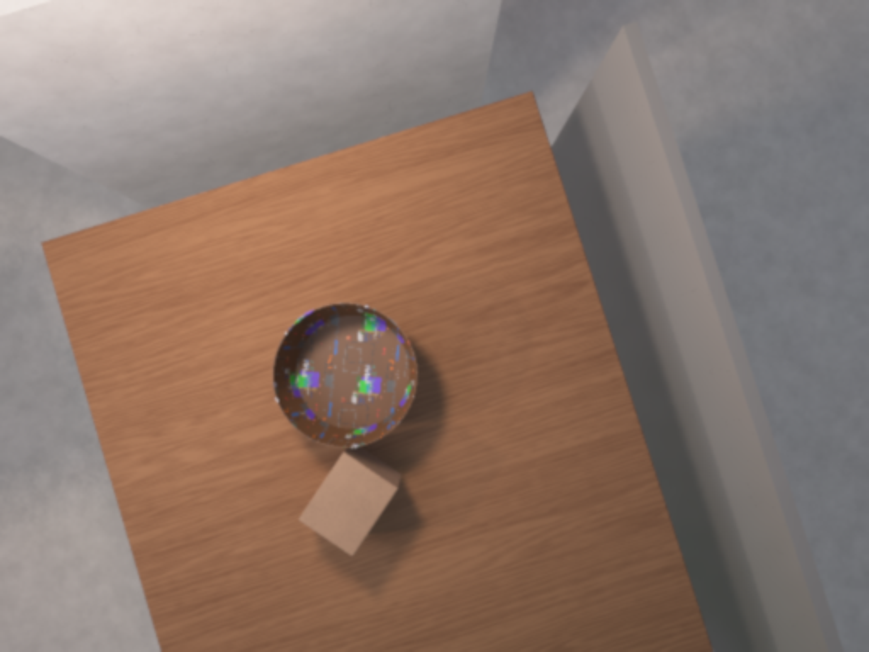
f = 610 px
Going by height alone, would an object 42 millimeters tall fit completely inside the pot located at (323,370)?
Yep.
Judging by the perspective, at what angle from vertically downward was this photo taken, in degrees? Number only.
2
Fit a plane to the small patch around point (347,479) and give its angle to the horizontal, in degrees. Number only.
0
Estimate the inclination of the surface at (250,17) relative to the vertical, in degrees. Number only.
0
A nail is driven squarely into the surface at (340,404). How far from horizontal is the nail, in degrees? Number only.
90
